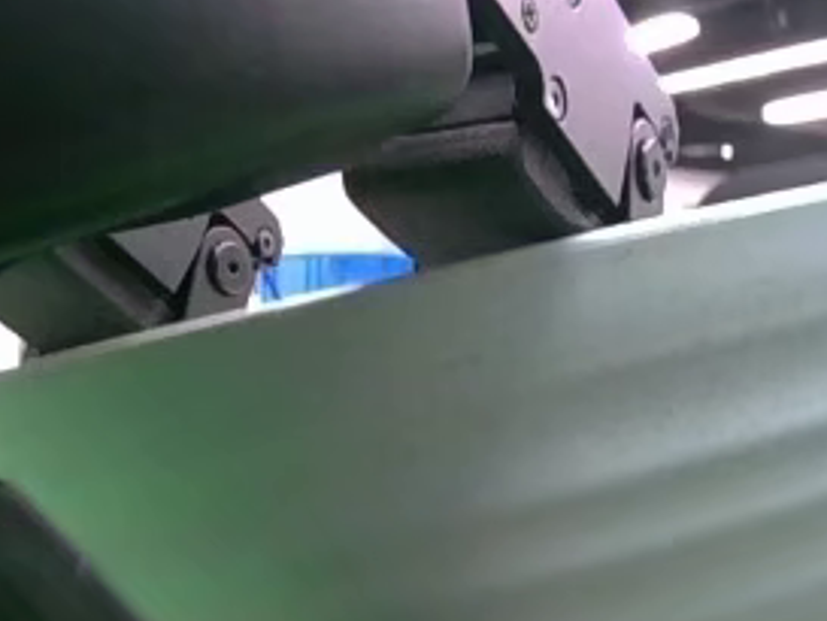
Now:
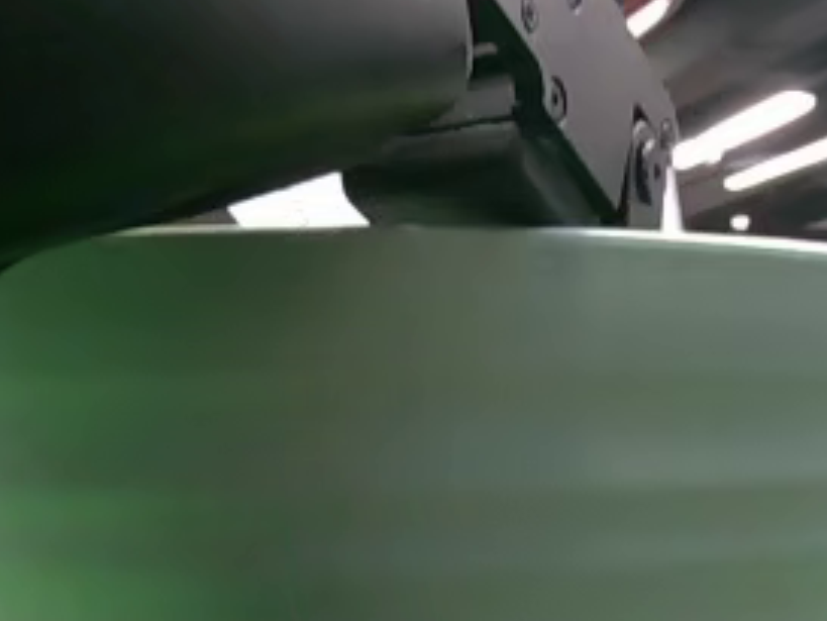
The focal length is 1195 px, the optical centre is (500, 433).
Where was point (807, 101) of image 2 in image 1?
[692, 27]
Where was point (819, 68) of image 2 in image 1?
out of view
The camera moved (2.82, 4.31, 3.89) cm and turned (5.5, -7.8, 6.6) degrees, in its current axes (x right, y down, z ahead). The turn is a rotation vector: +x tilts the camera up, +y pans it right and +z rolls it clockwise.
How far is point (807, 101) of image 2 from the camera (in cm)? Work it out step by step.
In image 1: (692, 27)
Lens distortion: small
Without the rotation = (692, 27) rotated by (-5.5, 7.8, -6.6) degrees = (813, 113)
Parallax in y = 113 - 101 = 12 px
Pixels from centre = 113 - 433 = -320 px
Depth = (focal length · move down - pixels from centre · move ahead) / parallax = (1195 · 4.31 - (-320) · 3.89) / 12 = (5150.45 - (-1244.8)) / 12 = 6395.25 / 12 = 532.9 cm
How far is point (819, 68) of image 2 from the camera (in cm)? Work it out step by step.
In image 1: out of view, so can't triangulate
Estimated depth ≈ 524.1 cm
